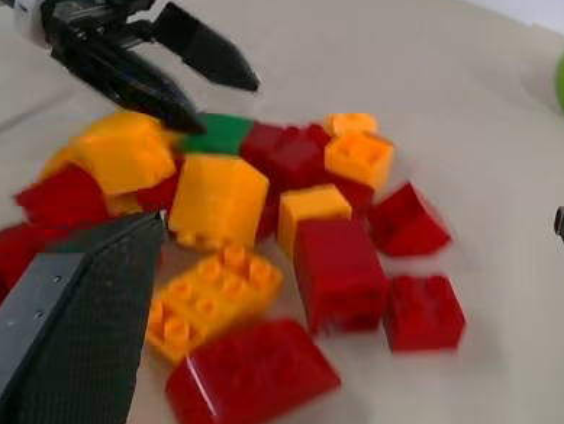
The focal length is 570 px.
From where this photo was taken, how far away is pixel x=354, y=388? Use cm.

23.5 centimetres

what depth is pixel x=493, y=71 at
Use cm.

51.5 centimetres

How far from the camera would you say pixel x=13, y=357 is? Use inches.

2.5 inches

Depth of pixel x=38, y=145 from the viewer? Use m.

0.362 metres

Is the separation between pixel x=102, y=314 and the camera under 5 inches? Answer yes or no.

Yes

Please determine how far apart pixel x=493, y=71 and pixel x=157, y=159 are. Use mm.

367 millimetres

